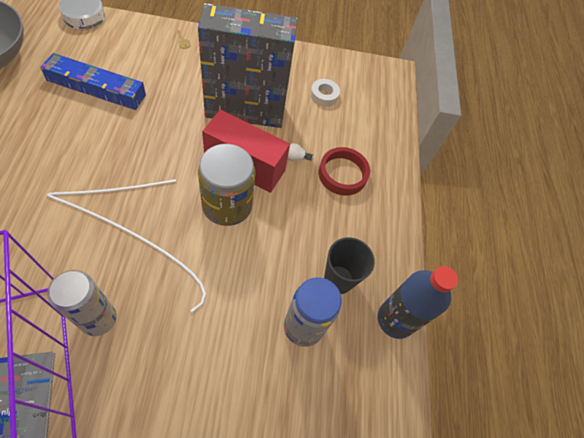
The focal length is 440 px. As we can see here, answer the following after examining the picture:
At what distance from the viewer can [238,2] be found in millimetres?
2472

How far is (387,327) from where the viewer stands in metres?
0.673

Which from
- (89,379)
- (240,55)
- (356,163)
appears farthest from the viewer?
(356,163)

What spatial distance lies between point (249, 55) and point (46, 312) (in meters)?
0.505

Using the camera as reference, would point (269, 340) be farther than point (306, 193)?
No

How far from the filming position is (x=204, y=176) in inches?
25.51

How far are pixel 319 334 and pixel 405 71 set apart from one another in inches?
26.20

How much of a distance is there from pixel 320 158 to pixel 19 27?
0.643 metres

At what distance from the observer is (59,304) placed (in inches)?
20.59

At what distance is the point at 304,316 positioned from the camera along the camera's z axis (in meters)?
0.551

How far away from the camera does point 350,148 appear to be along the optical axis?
83.3cm

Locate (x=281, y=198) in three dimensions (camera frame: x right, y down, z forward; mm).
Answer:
(-19, -36, 788)

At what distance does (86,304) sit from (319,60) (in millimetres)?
707

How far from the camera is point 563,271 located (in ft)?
6.169

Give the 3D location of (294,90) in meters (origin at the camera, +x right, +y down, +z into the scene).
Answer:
(0.005, -0.271, 0.921)

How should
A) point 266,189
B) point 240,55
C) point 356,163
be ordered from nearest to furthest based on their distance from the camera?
point 240,55 → point 266,189 → point 356,163

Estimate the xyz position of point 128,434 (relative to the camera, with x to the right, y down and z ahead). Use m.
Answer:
(-0.218, 0.288, 0.583)

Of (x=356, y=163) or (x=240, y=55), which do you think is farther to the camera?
(x=356, y=163)

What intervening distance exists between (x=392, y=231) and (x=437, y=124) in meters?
1.038

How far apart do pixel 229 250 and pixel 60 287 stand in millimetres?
267

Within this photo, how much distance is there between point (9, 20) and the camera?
86.9 centimetres

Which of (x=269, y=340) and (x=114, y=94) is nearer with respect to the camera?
(x=269, y=340)

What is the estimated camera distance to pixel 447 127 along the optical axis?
167.9 centimetres
